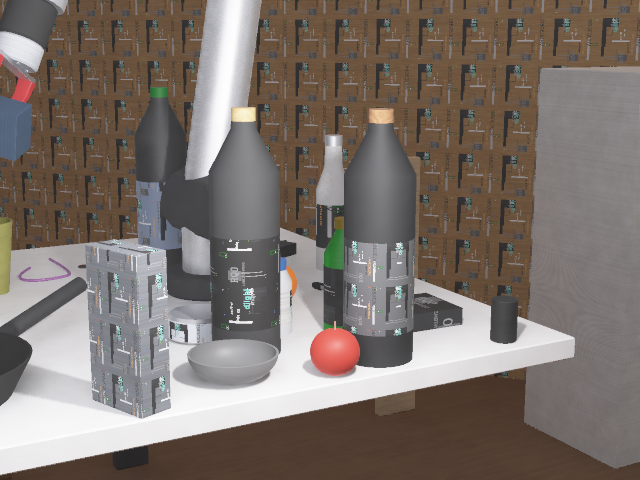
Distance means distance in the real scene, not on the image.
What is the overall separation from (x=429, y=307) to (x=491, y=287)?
7.902 ft

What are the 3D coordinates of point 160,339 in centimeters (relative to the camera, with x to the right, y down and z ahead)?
(-16.9, 10.6, 104.3)

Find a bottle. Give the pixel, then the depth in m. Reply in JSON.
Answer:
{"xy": [245, 236], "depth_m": 1.187}

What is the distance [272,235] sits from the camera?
3.955ft

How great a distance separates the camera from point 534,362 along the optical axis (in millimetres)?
1297

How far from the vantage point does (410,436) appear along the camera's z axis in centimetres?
322.6

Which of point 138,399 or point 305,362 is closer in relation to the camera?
point 138,399

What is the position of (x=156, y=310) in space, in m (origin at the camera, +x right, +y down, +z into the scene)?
(-0.172, 0.074, 1.034)

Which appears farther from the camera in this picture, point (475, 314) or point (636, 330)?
point (636, 330)

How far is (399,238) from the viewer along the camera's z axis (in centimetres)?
117.4

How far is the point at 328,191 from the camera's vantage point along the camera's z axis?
166.2 cm

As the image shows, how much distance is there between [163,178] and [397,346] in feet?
2.029

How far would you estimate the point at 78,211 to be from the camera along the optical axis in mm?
4306

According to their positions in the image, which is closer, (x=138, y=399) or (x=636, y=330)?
(x=138, y=399)

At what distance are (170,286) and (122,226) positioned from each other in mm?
2797

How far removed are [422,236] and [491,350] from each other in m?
2.529

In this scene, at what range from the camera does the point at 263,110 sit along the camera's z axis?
391.3cm

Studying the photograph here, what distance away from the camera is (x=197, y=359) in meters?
1.174
